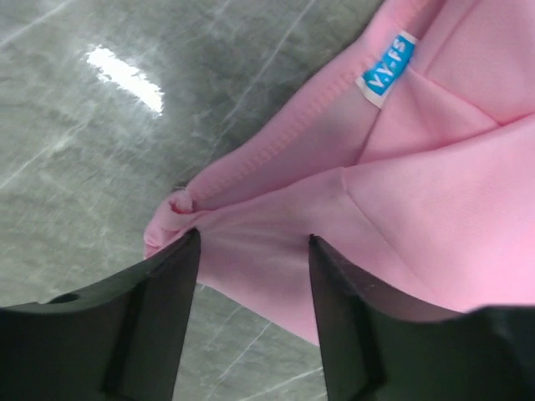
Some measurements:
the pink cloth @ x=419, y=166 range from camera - 13.3 cm.
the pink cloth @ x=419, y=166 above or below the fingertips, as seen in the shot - Above.
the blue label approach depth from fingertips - 3.3 cm.
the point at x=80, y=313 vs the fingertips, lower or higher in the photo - Lower.
